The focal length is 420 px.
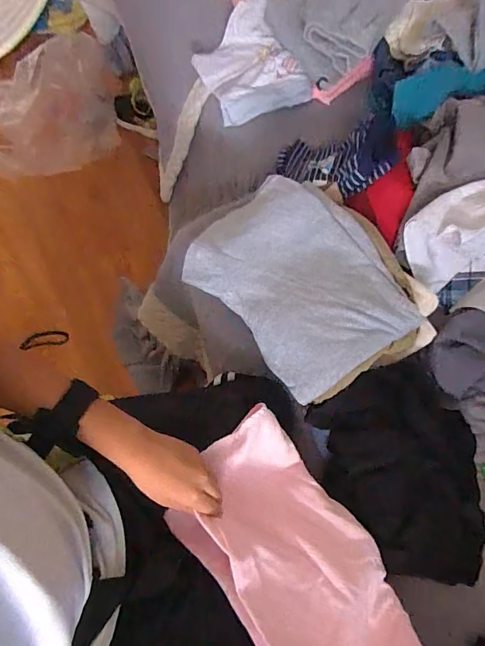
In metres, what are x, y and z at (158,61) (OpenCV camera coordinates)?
(-0.235, -0.696, 1.270)

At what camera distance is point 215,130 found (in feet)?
2.905

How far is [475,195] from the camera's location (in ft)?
1.908

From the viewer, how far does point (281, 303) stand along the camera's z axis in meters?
0.520

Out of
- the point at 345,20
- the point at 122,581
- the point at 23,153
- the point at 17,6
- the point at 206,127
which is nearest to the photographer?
the point at 122,581

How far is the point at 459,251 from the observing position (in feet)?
1.943

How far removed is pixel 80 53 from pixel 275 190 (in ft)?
3.243

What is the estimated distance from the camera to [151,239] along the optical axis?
1.157m

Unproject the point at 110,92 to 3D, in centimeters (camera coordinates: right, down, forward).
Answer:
(-39.5, -66.5, 135.5)

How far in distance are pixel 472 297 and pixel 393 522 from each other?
1.036ft

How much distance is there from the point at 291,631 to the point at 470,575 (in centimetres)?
21.5

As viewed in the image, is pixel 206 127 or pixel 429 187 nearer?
pixel 429 187

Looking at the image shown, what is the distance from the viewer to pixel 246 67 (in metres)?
0.837

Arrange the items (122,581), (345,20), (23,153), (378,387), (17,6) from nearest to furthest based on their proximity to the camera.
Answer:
(122,581)
(378,387)
(345,20)
(23,153)
(17,6)

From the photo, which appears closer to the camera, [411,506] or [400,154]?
[411,506]

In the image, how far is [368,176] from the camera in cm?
62.3

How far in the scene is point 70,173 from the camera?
127.3 centimetres

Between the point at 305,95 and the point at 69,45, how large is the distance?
807mm

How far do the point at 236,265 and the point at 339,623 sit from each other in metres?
0.412

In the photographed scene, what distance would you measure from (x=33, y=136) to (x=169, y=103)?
40.0cm

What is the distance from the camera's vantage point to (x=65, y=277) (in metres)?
1.107

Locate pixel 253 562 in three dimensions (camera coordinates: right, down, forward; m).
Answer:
(0.011, 0.232, 0.373)

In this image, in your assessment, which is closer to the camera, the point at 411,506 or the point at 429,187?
the point at 411,506
